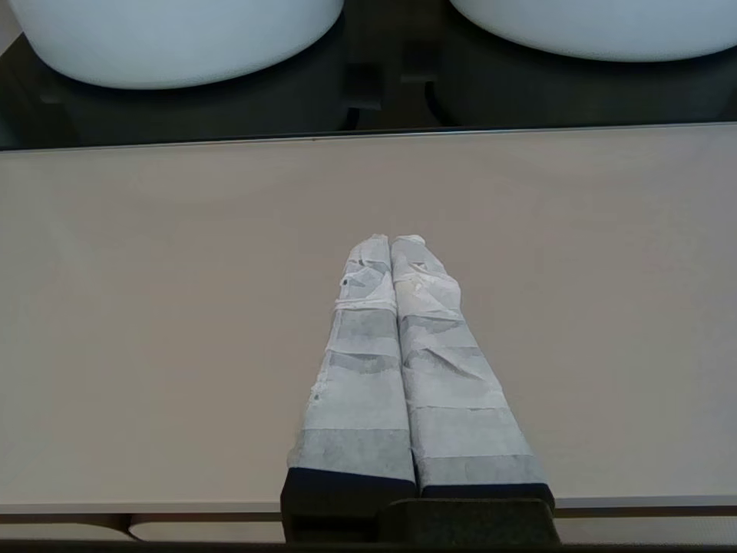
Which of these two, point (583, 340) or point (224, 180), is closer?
point (583, 340)

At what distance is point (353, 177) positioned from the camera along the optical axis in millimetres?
356

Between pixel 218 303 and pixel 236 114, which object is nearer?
pixel 218 303

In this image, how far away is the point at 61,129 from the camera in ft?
1.337

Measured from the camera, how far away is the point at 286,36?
438 millimetres

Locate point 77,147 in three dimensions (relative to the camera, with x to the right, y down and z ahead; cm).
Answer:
(-23.3, -10.3, 38.9)

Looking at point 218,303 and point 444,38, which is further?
point 444,38

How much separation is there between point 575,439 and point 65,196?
14.15 inches

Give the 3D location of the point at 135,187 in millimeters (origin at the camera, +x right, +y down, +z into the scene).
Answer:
(-169, -64, 354)

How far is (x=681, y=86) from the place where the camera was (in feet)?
1.410

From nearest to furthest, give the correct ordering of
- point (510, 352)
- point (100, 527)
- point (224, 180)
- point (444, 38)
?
point (100, 527) < point (510, 352) < point (224, 180) < point (444, 38)

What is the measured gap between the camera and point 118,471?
0.725 feet

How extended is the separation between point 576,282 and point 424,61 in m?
0.271

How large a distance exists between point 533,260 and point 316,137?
0.623 ft

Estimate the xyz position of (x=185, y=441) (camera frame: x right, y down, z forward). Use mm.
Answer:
(-87, 78, 230)

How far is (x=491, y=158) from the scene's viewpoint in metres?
0.370

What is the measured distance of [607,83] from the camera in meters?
0.435

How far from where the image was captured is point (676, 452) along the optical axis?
0.741 ft

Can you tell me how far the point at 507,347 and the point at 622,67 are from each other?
1.071 ft

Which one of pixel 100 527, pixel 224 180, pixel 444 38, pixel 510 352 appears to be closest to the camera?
pixel 100 527

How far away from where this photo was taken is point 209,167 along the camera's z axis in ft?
1.204

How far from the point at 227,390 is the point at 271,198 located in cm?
14.6

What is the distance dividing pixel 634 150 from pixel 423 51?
0.211 meters
